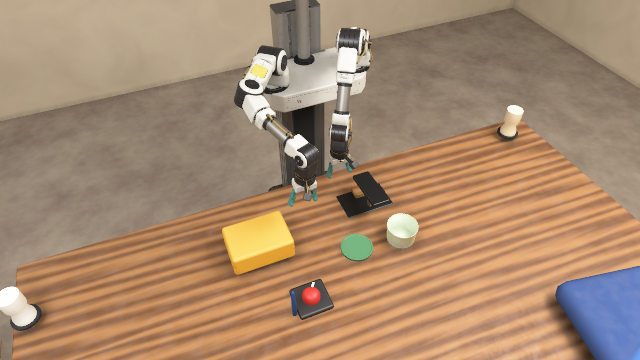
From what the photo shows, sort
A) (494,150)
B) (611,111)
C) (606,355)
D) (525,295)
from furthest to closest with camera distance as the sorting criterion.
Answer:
(611,111)
(494,150)
(525,295)
(606,355)

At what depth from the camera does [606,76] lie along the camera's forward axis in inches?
151.56

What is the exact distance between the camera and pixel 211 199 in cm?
292.2

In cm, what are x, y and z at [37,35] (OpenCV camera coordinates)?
(-195.1, -99.8, 320.8)

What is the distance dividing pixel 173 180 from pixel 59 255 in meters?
1.388

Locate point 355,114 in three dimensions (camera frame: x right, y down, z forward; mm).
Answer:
(269, -496, 3520)

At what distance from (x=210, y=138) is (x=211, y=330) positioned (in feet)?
6.781

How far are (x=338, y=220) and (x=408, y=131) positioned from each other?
1.762 meters

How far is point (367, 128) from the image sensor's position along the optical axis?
3.401 m

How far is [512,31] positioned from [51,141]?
405.5cm

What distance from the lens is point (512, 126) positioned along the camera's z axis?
2.049m

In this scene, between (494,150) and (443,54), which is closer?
(494,150)

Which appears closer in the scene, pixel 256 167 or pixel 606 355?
pixel 606 355

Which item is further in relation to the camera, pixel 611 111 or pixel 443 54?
pixel 443 54

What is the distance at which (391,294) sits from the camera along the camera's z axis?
155.8cm

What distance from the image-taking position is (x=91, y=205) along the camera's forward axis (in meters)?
2.895

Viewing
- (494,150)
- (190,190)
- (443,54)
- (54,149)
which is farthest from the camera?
(443,54)

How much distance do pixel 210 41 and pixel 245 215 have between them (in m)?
2.363

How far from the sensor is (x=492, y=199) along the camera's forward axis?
73.00 inches

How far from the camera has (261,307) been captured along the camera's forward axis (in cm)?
152.9

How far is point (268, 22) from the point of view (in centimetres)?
381.0

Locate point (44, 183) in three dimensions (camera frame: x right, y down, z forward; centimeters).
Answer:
(-179.9, 2.3, 303.4)

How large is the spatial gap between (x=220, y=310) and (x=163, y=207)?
1523 mm
